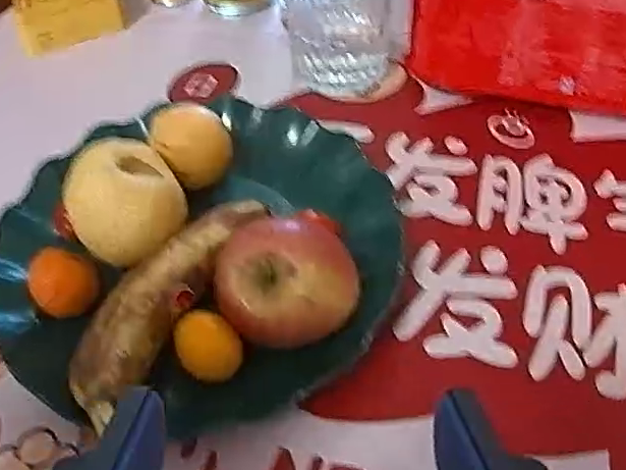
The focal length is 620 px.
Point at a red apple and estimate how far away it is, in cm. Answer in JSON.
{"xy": [287, 278], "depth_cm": 28.0}
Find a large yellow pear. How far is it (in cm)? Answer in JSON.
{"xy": [123, 196], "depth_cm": 31.1}
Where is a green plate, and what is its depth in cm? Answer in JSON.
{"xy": [293, 164], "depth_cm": 39.1}
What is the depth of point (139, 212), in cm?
31.2
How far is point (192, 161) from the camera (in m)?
0.37
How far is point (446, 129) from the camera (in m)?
0.43
